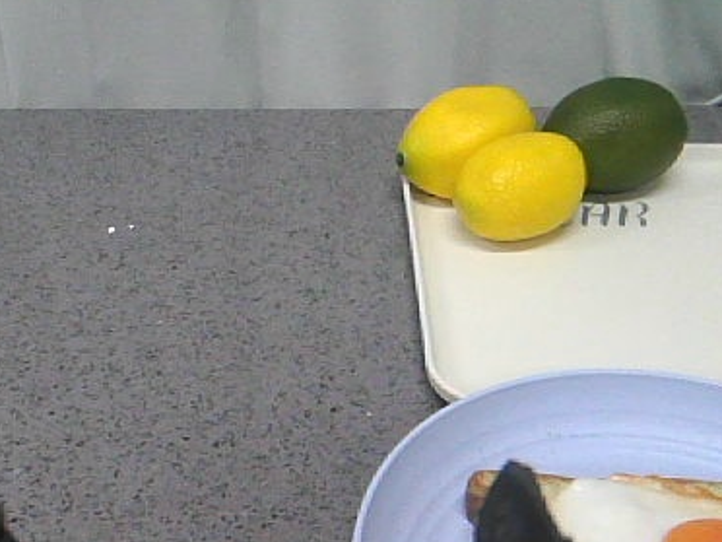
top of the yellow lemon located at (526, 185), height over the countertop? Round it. about 2 inches
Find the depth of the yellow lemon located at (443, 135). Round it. about 22 inches
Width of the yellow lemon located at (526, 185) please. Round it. about 3 inches
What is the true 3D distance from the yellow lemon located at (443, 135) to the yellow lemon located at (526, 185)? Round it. about 3 inches
